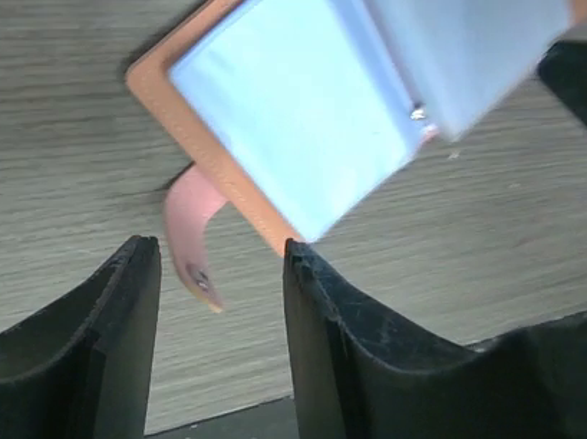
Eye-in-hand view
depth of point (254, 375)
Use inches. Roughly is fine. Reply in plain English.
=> It's about 11 inches away.
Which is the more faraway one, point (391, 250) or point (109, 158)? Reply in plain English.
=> I'd go with point (391, 250).
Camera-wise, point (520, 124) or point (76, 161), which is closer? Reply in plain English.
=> I'd say point (76, 161).
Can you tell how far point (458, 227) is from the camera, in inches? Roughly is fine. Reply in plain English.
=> Looks like 11 inches.
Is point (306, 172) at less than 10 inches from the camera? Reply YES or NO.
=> YES
